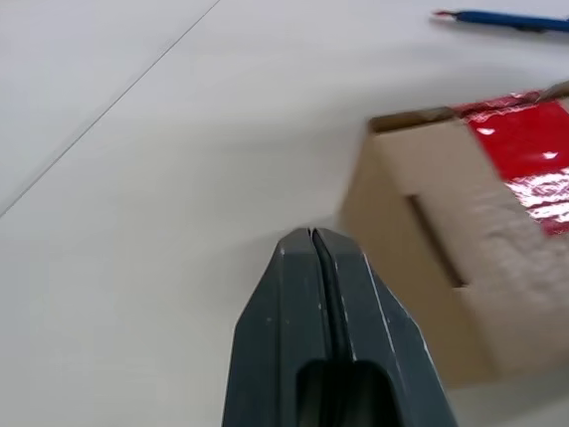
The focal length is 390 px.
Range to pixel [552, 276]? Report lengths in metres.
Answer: 0.122 metres
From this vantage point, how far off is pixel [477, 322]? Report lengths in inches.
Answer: 4.4 inches
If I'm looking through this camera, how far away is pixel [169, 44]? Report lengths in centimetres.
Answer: 29.3 centimetres
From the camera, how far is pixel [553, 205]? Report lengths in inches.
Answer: 5.2 inches
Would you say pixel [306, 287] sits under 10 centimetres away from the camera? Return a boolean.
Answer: True
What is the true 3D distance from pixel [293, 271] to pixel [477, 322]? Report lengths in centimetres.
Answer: 7.2 centimetres
